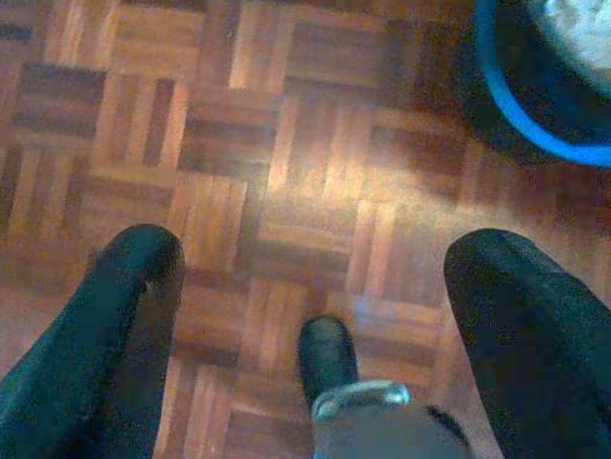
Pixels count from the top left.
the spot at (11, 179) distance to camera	0.665m
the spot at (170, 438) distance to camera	0.640m
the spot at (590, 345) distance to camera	0.067m
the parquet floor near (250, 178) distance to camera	0.653m
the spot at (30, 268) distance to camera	0.656m
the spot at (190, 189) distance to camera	0.655m
